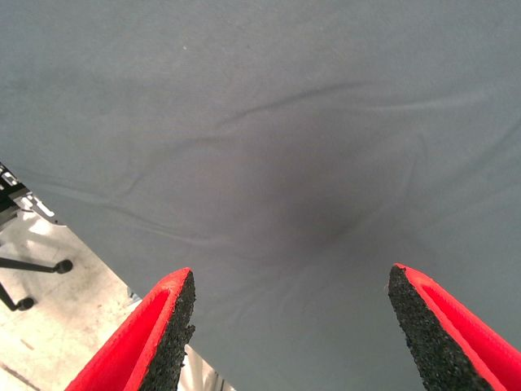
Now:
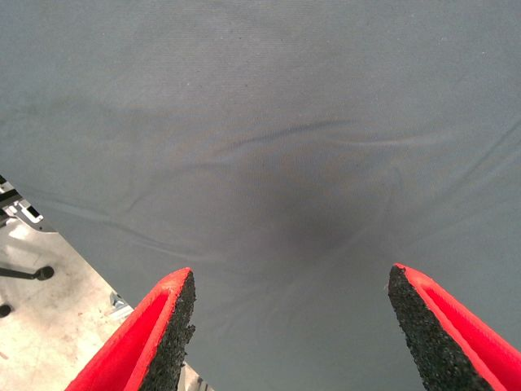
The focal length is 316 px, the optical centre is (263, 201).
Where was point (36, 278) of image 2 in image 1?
[56, 272]
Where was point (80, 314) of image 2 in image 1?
[99, 306]
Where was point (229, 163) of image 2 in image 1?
[233, 136]
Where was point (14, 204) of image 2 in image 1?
[28, 198]
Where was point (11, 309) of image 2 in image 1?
[34, 302]
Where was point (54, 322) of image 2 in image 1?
[75, 314]
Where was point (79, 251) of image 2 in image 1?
[80, 237]
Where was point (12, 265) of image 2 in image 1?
[33, 259]
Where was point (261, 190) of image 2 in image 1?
[269, 165]
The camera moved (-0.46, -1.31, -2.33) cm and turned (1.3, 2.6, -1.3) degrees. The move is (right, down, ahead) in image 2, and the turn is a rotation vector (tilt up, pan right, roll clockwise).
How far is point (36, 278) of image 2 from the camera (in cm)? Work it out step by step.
Same point in image 1: (56, 272)
Lens distortion: small
Without the rotation = (56, 272) rotated by (-1.3, -2.6, 1.3) degrees = (32, 277)
Shift in x = 32 - 36 = -4 px, too small to triangulate
Estimated depth ≈ 152.3 cm
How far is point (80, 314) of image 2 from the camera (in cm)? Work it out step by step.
Same point in image 1: (99, 306)
Lens distortion: small
Without the rotation = (99, 306) rotated by (-1.3, -2.6, 1.3) degrees = (76, 313)
Shift in x = 76 - 80 = -4 px, too small to triangulate
Estimated depth ≈ 167.6 cm
